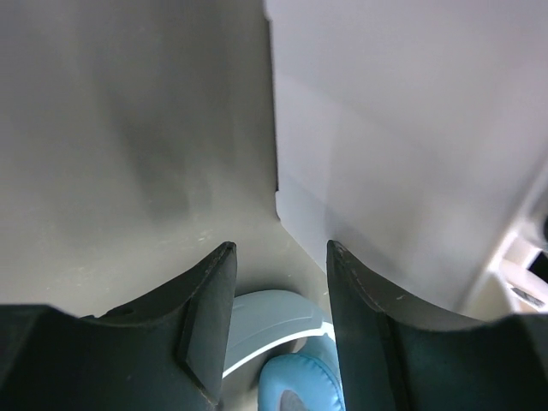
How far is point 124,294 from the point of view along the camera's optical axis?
0.528 feet

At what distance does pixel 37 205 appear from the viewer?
11.5cm

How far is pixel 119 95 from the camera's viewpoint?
0.111 meters

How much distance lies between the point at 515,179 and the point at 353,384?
0.068m

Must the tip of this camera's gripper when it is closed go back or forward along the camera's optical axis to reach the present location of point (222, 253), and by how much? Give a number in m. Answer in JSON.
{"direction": "back", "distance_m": 0.025}

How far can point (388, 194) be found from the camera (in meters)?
0.112

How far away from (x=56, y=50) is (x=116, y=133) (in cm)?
3.0

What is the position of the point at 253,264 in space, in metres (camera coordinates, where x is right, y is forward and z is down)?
(-0.015, 0.207, 0.036)

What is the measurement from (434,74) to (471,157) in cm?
2.3

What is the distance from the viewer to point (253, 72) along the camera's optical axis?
135mm

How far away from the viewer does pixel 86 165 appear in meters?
0.117

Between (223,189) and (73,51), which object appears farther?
(223,189)

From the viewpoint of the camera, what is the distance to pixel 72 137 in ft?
0.360

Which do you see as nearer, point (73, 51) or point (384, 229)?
point (73, 51)

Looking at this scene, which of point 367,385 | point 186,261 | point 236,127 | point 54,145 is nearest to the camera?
point 367,385

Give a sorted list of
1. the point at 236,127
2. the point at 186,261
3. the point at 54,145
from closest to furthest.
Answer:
the point at 54,145, the point at 236,127, the point at 186,261

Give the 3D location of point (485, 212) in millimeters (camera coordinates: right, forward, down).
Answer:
(51, 82, 2)

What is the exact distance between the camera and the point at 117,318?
0.066 metres

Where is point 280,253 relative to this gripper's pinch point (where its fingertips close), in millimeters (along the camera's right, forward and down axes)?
(0, 69, 12)

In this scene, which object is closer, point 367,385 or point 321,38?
point 367,385

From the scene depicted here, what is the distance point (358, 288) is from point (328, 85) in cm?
7.1

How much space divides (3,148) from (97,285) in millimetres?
72

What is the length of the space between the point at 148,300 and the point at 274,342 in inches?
4.79

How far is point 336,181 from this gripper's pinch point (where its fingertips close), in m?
0.040

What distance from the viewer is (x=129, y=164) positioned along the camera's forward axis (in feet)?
0.415

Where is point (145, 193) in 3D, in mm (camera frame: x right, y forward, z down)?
(-55, 137, -5)

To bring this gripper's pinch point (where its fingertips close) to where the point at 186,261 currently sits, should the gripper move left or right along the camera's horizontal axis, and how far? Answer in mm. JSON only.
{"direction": "left", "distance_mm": 49}
